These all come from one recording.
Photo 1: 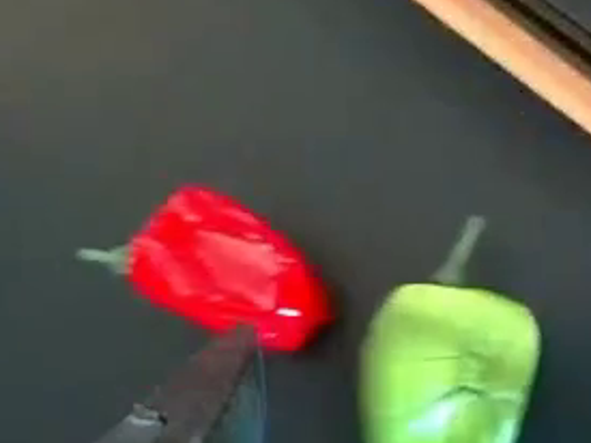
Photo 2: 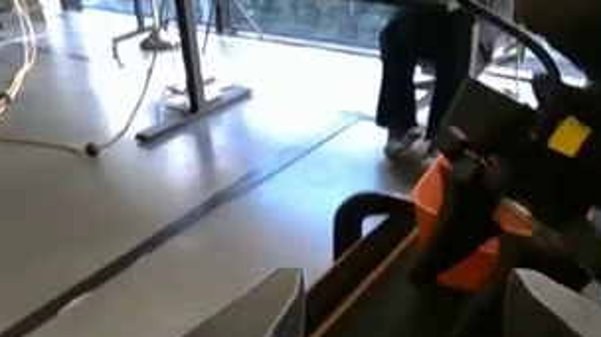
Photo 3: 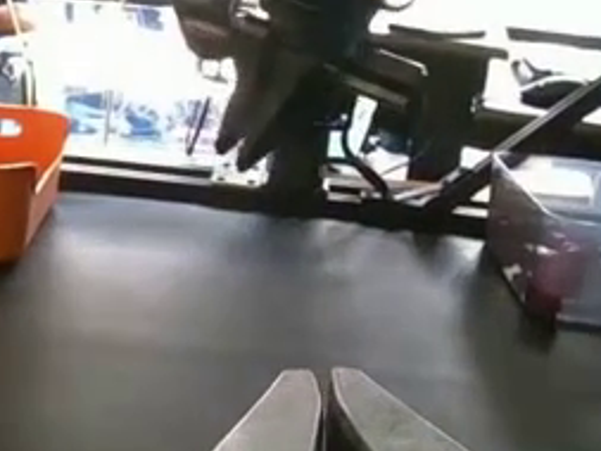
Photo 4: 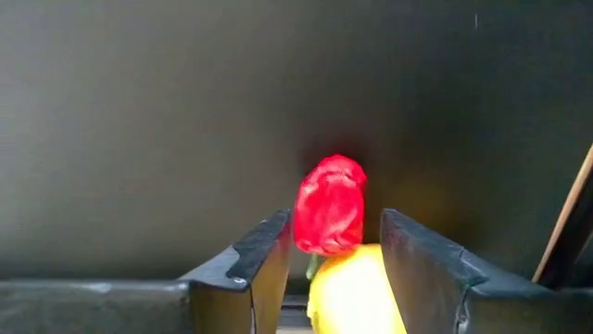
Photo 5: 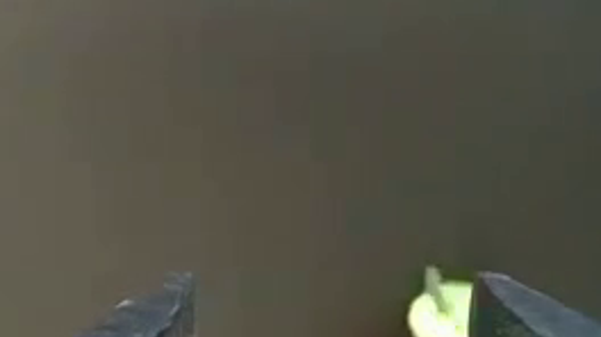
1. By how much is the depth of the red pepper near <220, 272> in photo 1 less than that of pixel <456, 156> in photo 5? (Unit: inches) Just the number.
4.2
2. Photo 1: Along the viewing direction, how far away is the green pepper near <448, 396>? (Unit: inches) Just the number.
4.3
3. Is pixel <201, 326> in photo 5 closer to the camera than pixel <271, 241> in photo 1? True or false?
False.
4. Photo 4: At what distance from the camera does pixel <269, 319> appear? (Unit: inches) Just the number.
3.1
